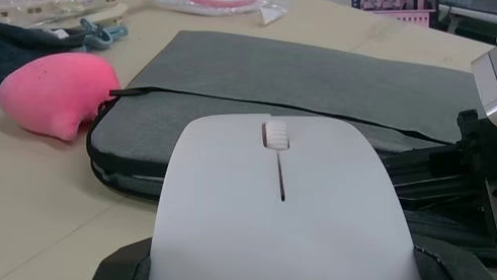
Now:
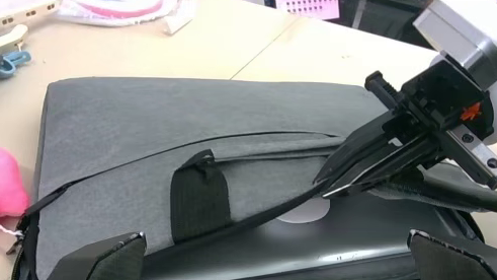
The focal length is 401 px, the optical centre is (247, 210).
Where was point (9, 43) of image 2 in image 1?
[109, 18]
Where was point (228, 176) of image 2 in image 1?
moved
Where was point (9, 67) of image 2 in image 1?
[107, 38]
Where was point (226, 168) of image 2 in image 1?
moved
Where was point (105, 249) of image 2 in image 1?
on the gripper
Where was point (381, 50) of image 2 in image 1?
hidden
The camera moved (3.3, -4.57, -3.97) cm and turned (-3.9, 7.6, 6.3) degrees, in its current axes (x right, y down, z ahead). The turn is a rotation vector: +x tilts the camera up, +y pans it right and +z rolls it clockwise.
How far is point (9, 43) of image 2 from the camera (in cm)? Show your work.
Match in image 1: (109, 18)
Lens distortion: small
Corrected for the turn = (109, 18) rotated by (3.9, -7.6, -6.3) degrees = (15, -9)
Disparity in y = -9 − 43 = -52 px
Pixels from centre = -9 − 210 = -219 px
Depth = (focal length × move down − pixels from centre × move ahead) ÷ disparity = (401 × (-4.57) − (-219) × (-3.97)) ÷ (-52) = (-1832.57 − 869.43) ÷ (-52) = -2702 ÷ (-52) = 52.0 cm
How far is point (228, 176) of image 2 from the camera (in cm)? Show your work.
Match in image 1: it moved, so can't triangulate
Depth by eye ≈ 28.4 cm
